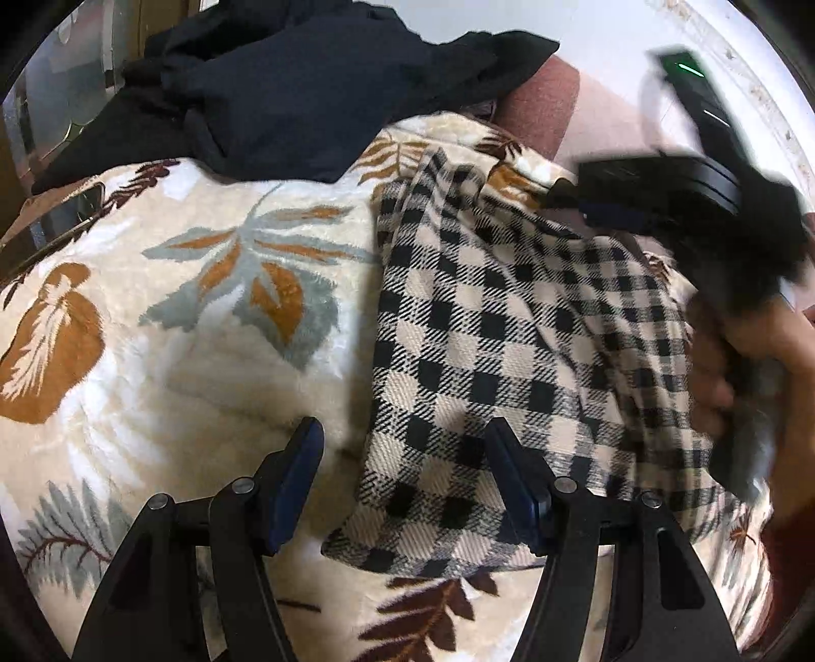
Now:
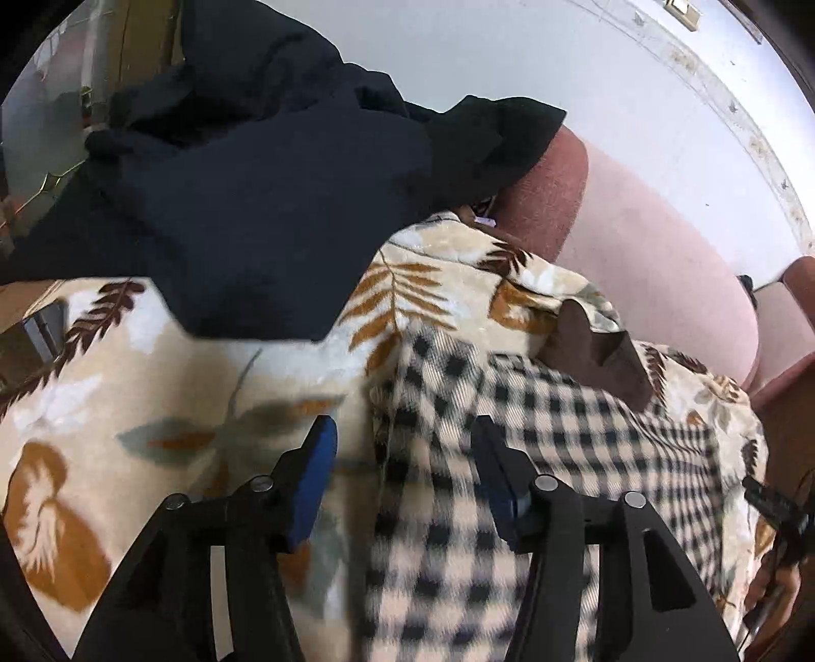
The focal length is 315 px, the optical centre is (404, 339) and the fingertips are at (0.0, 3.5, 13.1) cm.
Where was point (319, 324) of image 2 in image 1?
[337, 162]
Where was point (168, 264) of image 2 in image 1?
[207, 126]
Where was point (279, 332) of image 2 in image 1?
[300, 169]
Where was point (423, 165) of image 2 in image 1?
[427, 66]
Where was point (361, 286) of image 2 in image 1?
[370, 150]
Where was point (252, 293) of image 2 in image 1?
[280, 133]
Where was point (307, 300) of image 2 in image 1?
[324, 144]
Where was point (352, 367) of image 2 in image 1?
[360, 192]
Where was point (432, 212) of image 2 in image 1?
[436, 110]
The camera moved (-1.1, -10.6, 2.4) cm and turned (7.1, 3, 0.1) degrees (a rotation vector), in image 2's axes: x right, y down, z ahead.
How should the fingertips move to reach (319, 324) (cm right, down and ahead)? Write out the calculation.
Match in image 1: (337, 162)
Lens distortion: too large to triangulate
Depth by eye ≈ 22.2 cm
Right of the camera = (x - centre x) · depth / focal length = (319 - 404) · 22.2 / 315 = -6.0 cm
Down from the camera = (y - centre y) · depth / focal length = (324 - 339) · 22.2 / 315 = -1.1 cm
From the fingertips = (right, down, depth) - fingertips = (-6.0, -1.1, 22.2) - (0.0, 3.5, 13.1) = (-6.0, -4.6, 9.1) cm
Between the fingers? no
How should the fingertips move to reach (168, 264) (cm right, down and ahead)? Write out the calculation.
Match in image 1: (207, 126)
Lens distortion: too large to triangulate
Depth by eye ≈ 16.2 cm
Right of the camera ≈ -15.7 cm
Down from the camera ≈ -5.0 cm
From the fingertips = (right, down, depth) - fingertips = (-15.7, -5.0, 16.2) - (0.0, 3.5, 13.1) = (-15.7, -8.5, 3.1) cm
Between the fingers? no
